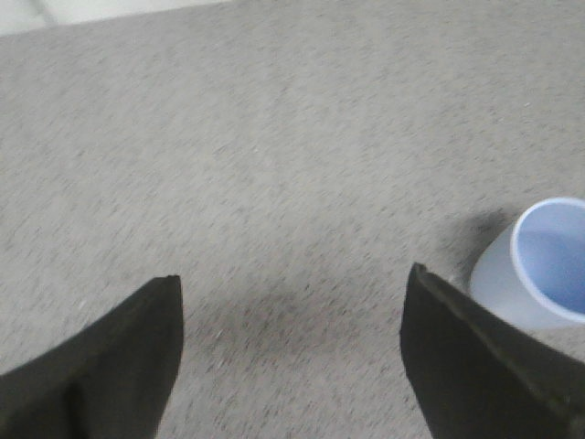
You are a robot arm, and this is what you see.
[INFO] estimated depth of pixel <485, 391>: 78 mm
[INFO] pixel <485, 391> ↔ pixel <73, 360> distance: 69 mm
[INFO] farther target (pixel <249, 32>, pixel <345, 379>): pixel <249, 32>
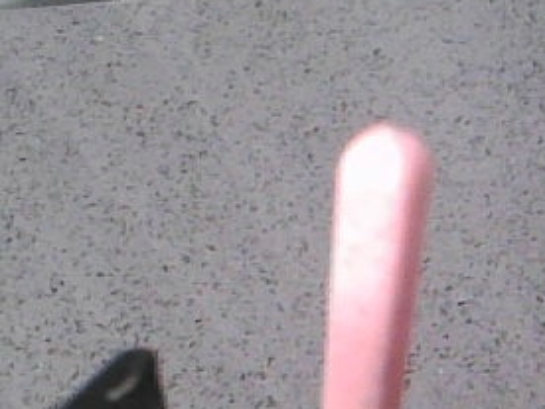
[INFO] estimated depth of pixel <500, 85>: 362 mm
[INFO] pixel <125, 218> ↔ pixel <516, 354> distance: 159 mm
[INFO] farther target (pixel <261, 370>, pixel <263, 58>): pixel <263, 58>
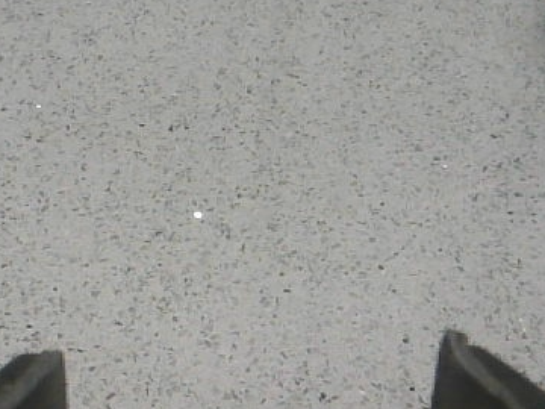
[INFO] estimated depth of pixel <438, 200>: 329 mm
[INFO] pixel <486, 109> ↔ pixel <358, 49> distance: 71 mm
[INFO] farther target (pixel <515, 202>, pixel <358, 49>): pixel <358, 49>
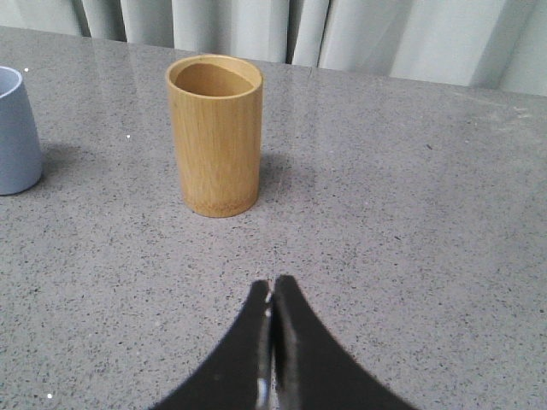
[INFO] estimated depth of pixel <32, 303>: 326 mm
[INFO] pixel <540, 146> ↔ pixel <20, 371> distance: 597 mm
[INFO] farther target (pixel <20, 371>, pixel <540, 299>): pixel <540, 299>
